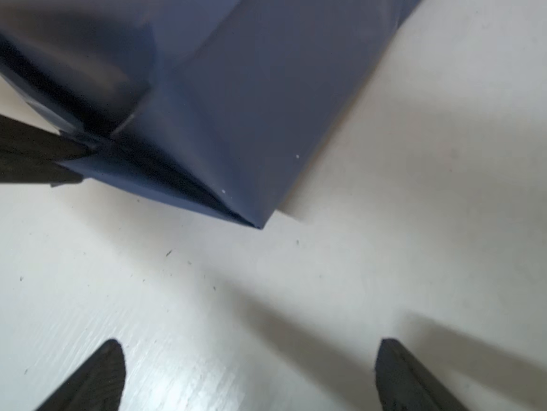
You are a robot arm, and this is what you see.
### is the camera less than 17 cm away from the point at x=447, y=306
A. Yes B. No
A. Yes

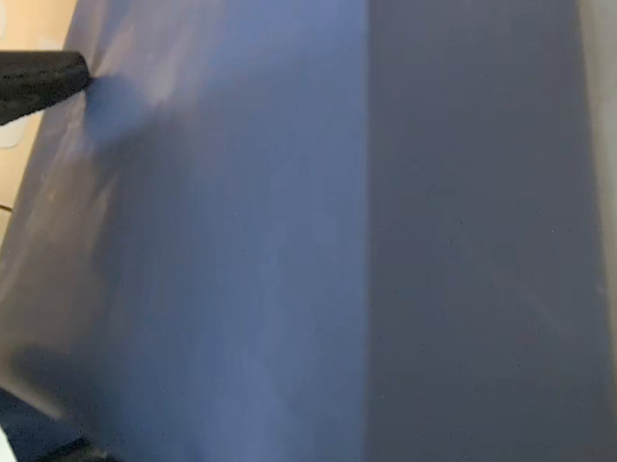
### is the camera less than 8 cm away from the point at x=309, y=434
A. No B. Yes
B. Yes

